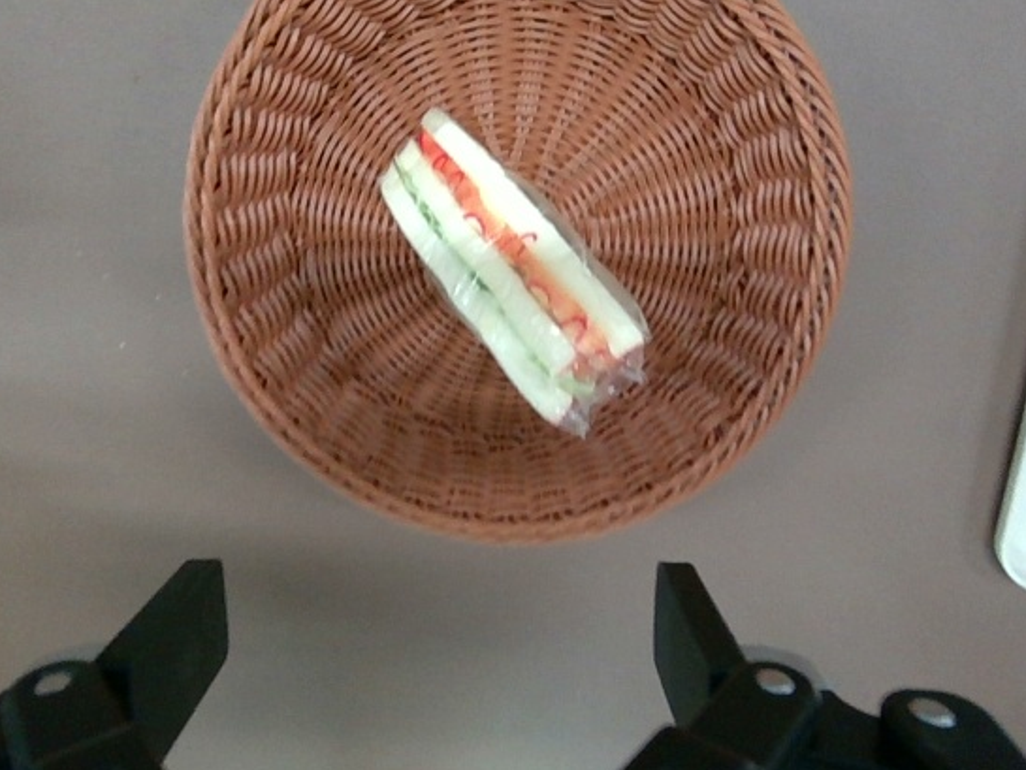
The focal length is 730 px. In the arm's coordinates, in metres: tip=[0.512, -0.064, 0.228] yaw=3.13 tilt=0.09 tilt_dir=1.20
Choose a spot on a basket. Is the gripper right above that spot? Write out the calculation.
Basket: pixel (605, 48)
Spot straight below the gripper: (488, 327)
Offset right in the picture ≈ 0.057 m
Offset up in the picture ≈ 0.136 m
Picture right, in the arm's axes = (cos(yaw), sin(yaw)) = (cos(3.13), sin(3.13)) = (-1.000, 0.012)
Picture up, in the arm's axes = (-sin(yaw), cos(yaw)) = (-0.012, -1.000)
Move = offset right * picture right + offset up * picture up = 0.057 * (-1.000, 0.012) + 0.136 * (-0.012, -1.000) = (-0.059, -0.135) m
Target = tip + move = (0.512, -0.064) + (-0.059, -0.135) = (0.453, -0.199) m
Length of the move = sqrt((-0.059)^2 + (-0.135)^2) = 0.147 m
Lined up (within 0.02 m)? 0.147 >= 0.02, so no
